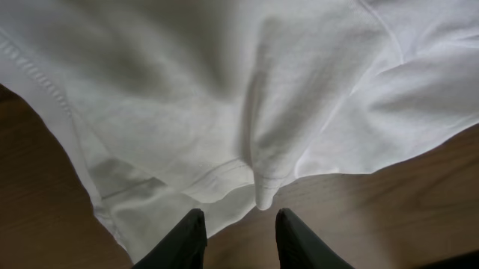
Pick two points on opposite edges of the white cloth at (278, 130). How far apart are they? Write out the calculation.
Real size ≈ 28.1 cm
Endpoints: (51, 130), (461, 130)
Apparent size = 461 - 51 = 410 px
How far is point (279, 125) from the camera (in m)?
0.159
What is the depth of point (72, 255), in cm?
21.1
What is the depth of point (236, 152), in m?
0.172
